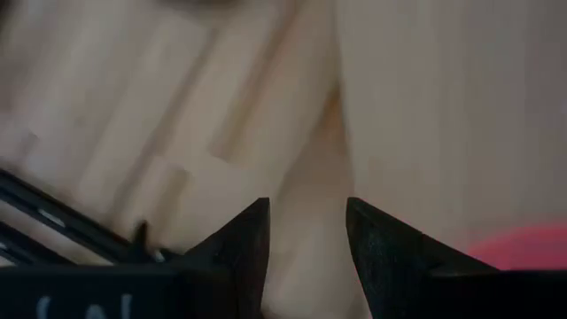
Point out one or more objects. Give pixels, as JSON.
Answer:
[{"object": "pink plate", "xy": [532, 246]}]

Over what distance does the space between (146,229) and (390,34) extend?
0.341 meters

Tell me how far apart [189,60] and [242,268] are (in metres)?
0.306

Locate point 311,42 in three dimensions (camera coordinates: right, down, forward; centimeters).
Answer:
(2.8, -13.0, 30.8)

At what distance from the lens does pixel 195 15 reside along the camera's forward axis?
317 millimetres

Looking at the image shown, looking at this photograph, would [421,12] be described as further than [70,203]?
No

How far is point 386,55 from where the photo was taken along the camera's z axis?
0.300 meters

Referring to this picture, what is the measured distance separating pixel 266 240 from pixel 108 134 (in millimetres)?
308

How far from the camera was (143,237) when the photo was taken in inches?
12.70

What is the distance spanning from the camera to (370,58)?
0.992 feet

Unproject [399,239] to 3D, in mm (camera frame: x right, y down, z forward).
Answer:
(28, 19, 71)

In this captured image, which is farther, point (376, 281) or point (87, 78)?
point (87, 78)

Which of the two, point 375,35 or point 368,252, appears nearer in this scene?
point 368,252

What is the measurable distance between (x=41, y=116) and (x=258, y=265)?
383 mm

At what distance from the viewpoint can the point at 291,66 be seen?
31.0cm

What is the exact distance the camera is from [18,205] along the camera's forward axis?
31.6 centimetres

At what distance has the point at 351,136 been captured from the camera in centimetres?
30.5

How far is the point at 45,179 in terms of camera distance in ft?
1.086
